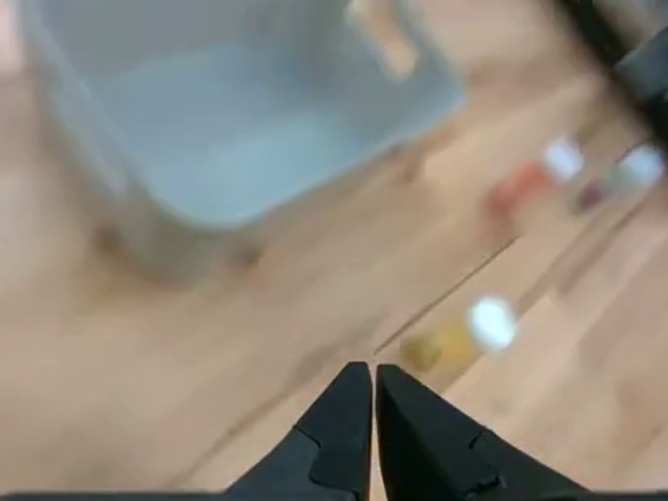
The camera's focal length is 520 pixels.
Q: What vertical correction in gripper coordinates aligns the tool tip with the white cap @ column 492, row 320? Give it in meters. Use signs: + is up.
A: -0.049
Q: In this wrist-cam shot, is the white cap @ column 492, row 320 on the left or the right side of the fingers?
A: right
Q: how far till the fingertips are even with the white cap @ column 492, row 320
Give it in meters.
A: 0.151
